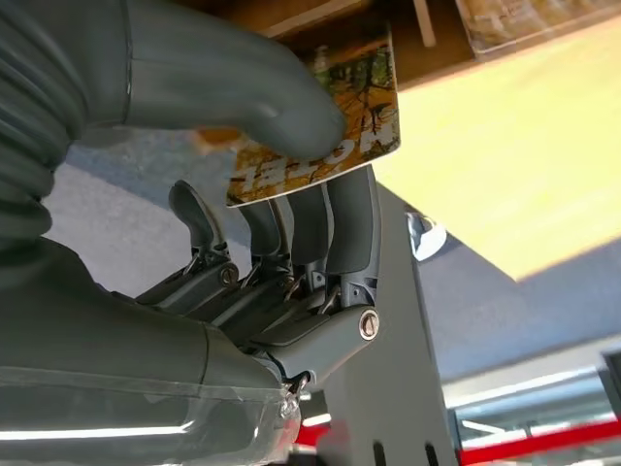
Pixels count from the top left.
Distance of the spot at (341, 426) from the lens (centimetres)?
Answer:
Around 66.8 centimetres.
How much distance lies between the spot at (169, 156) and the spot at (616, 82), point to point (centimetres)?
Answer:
Looks like 121.6 centimetres.
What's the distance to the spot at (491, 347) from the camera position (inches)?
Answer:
It's roughly 113.5 inches from the lens.
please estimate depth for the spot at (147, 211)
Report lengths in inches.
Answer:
59.9 inches from the camera.
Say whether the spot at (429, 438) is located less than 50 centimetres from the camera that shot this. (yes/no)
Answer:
No.
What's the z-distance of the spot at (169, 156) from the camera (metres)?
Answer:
1.305 metres from the camera.
